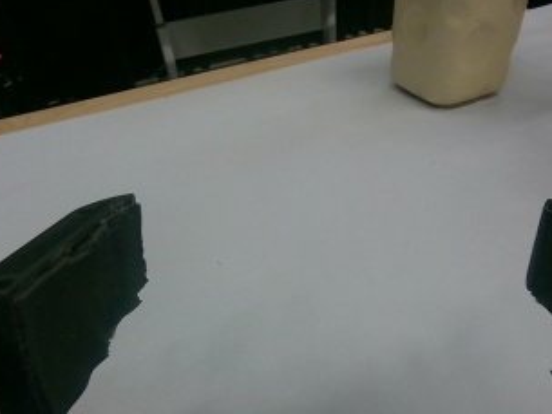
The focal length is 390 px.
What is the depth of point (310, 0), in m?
1.74
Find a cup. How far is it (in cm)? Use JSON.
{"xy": [455, 38], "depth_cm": 29.8}
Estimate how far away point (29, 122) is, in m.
0.42
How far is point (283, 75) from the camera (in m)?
0.43
